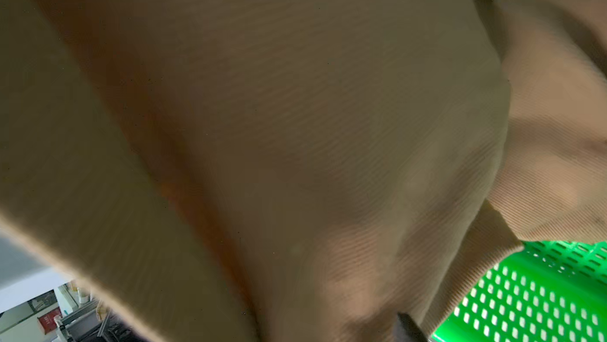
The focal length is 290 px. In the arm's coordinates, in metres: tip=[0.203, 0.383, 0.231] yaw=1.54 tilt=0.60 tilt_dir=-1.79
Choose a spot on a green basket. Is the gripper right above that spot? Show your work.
Green basket: at (595, 327)
Going straight down, the gripper lands at: (319, 328)
Gap right in the picture ≈ 0.119 m
Gap up in the picture ≈ -0.100 m
Picture right, in the arm's axes = (cos(yaw), sin(yaw)) = (cos(1.54), sin(1.54)) = (0.031, 1.000)
Picture up, in the arm's axes = (-sin(yaw), cos(yaw)) = (-1.000, 0.031)
Move = gap right × picture right + gap up × picture up = 0.119 × (0.031, 1.000) + (-0.100) × (-1.000, 0.031) = (0.104, 0.116) m
Goal = tip + move = (0.203, 0.383) + (0.104, 0.116) = (0.307, 0.499) m
Length of the move = √(0.104² + 0.116²) = 0.156 m
Lined up (within 0.02 m)? 0.156 ≥ 0.02, so no
